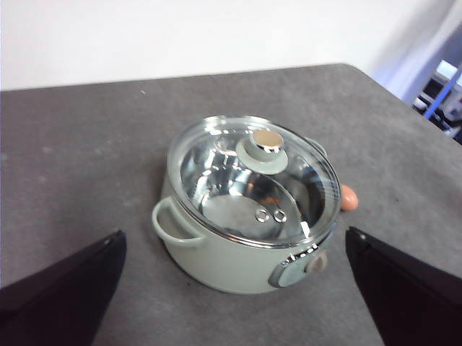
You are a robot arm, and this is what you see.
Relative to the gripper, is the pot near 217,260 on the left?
Yes.
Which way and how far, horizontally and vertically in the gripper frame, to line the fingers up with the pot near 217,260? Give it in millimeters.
Left: 22 millimeters / down: 159 millimeters.
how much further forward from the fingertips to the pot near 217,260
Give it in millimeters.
About 209 millimeters.
